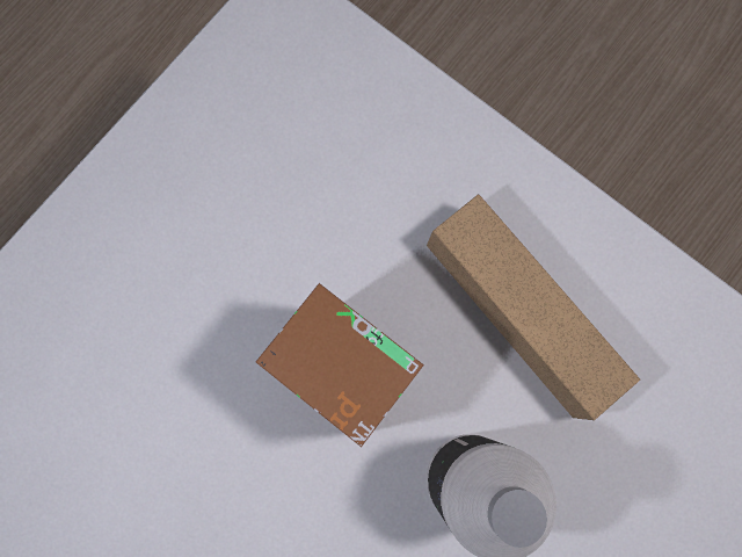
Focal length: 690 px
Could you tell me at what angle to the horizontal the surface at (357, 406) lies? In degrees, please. 0
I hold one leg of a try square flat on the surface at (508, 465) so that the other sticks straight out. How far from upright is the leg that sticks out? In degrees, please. 58
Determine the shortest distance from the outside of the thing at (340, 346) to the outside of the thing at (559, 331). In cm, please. 8
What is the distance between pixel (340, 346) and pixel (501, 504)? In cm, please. 13
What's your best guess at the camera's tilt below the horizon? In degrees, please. 81
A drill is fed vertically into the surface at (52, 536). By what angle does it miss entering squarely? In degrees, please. 0
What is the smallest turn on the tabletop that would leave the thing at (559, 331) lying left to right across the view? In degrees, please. 51
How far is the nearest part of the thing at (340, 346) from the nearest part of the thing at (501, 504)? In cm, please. 5
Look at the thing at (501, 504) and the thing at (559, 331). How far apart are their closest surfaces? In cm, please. 6
